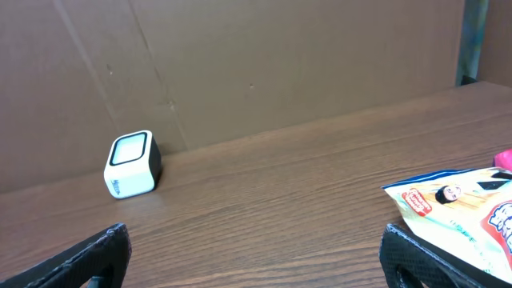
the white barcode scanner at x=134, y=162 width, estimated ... 11.1 cm.
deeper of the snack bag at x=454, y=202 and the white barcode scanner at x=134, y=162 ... The white barcode scanner.
